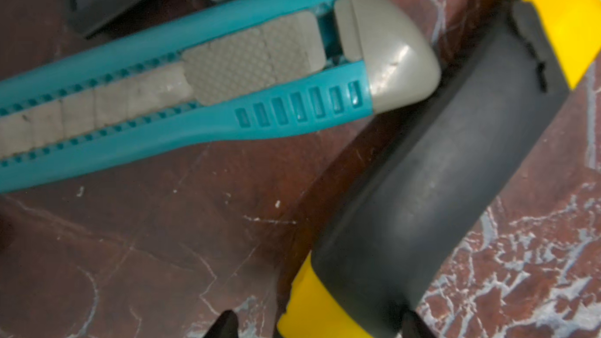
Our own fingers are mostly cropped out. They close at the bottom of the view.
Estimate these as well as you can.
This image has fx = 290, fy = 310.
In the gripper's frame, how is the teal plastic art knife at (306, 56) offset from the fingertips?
left: 4 mm, up: 77 mm, forward: 14 mm
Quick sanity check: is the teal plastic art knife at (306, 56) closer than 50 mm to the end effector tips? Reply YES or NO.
NO
